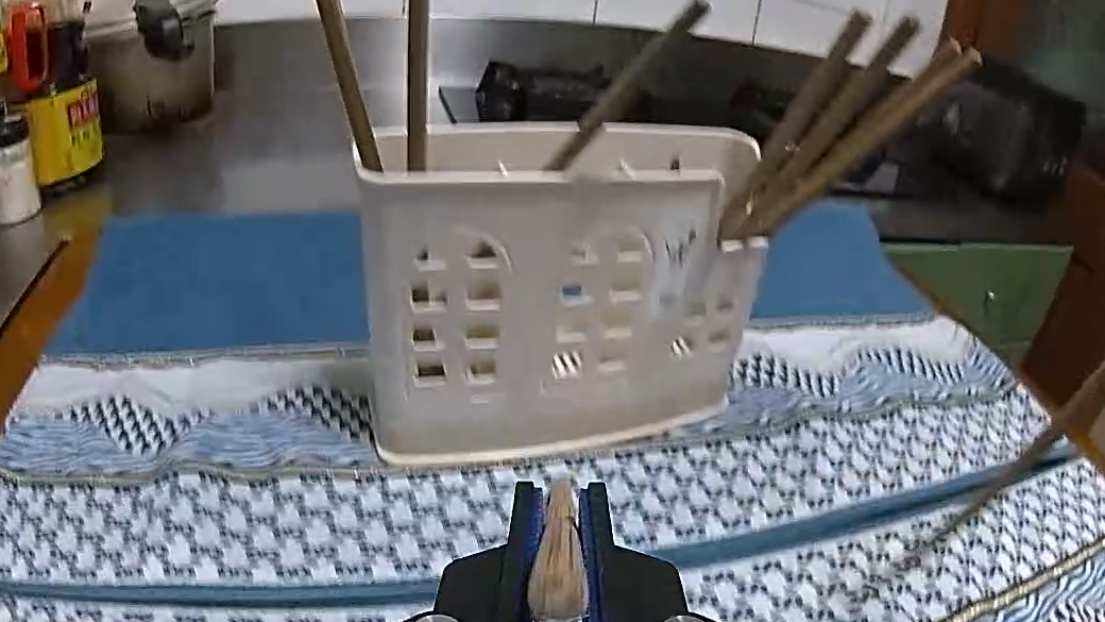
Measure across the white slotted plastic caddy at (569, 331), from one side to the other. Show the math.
Actual size ≈ 15.6 cm
Edges: (556, 125), (577, 447)
Size in pixels = √((577 - 556)² + (447 - 125)²) = 323 px
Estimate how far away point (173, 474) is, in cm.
27.0
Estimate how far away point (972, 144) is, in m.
0.959
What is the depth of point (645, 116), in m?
0.847
